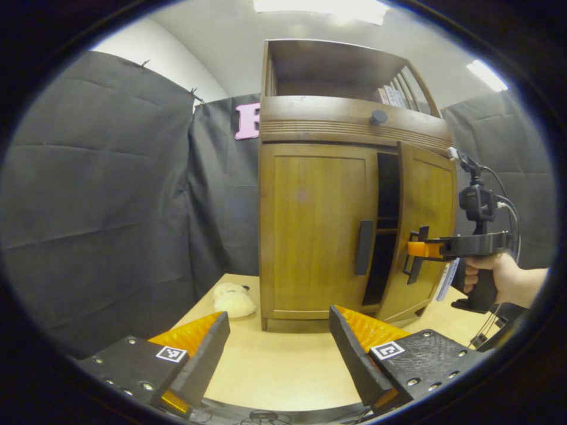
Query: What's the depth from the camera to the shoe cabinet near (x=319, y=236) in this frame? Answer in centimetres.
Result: 44.9
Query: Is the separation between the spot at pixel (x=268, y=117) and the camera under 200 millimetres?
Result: No
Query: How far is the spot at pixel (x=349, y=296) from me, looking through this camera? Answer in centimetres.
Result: 46.4
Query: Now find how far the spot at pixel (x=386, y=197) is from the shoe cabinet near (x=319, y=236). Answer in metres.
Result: 0.215
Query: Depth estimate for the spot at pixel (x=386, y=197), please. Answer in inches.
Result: 17.4
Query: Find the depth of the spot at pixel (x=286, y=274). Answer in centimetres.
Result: 46.5
